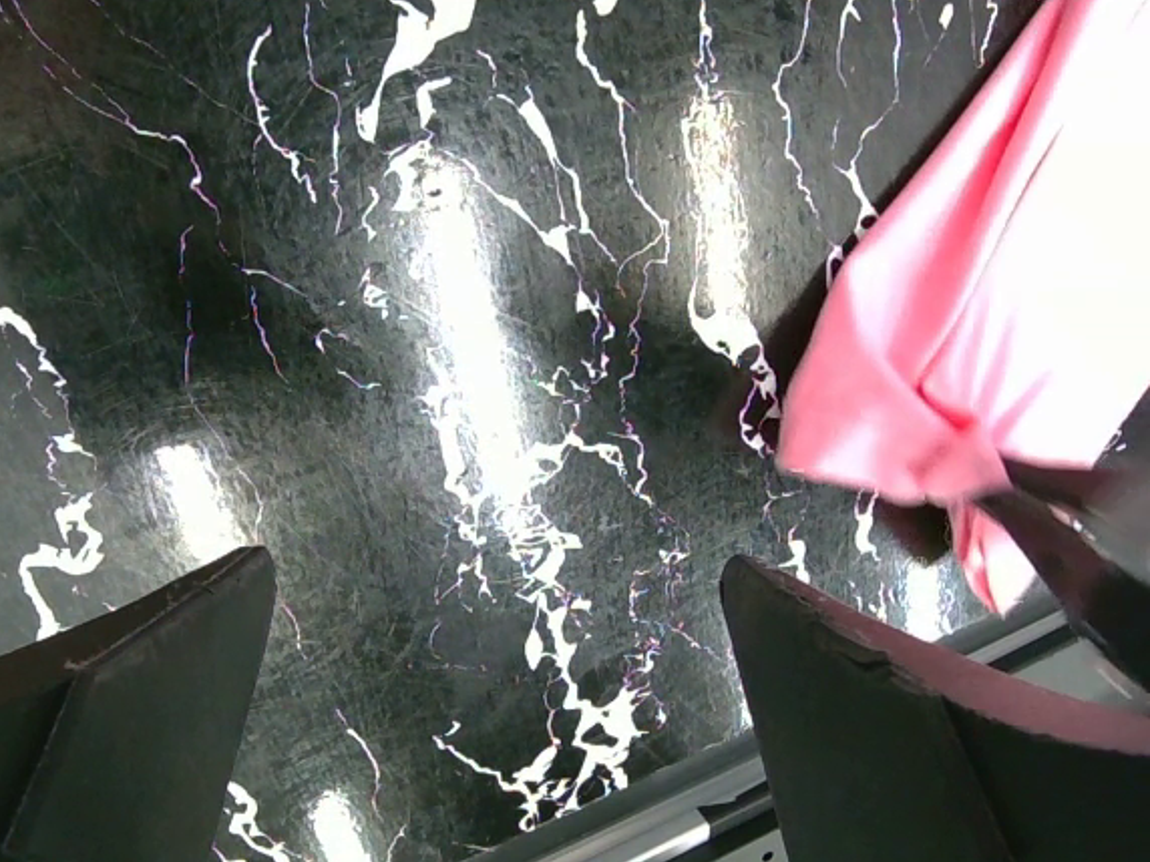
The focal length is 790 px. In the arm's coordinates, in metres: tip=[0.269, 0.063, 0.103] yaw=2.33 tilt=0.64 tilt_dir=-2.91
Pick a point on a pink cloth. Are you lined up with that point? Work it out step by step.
Pink cloth: at (982, 332)
Going straight down, the gripper lands at: (390, 445)
Gap right in the image: about 0.220 m
Gap up in the image: about 0.027 m
Image right, in the arm's axes = (cos(yaw), sin(yaw)) = (cos(2.33), sin(2.33)) = (-0.688, 0.725)
Image up, in the arm's axes = (-sin(yaw), cos(yaw)) = (-0.725, -0.688)
Move = gap right * image right + gap up * image up = 0.220 * (-0.688, 0.725) + 0.027 * (-0.725, -0.688) = (-0.171, 0.141) m
New position = tip + move = (0.269, 0.063) + (-0.171, 0.141) = (0.098, 0.204) m
Distance to move = sqrt((-0.171)^2 + 0.141^2) = 0.222 m
Lined up (within 0.02 m)? 0.222 >= 0.02, so no
